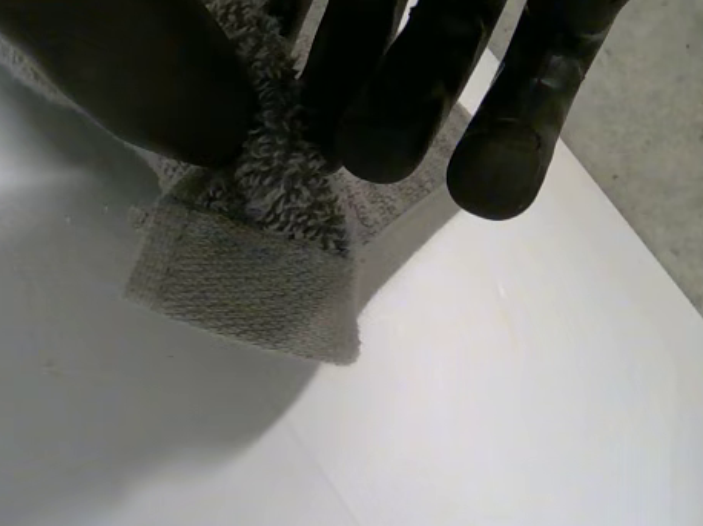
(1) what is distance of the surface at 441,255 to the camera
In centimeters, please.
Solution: About 30.1 cm
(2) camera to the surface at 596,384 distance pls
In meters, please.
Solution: About 0.351 m
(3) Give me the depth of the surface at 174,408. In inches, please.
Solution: About 6.2 in
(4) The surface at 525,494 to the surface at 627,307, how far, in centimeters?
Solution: About 26.2 cm
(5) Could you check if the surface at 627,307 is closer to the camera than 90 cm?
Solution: Yes
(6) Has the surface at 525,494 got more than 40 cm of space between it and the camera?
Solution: No
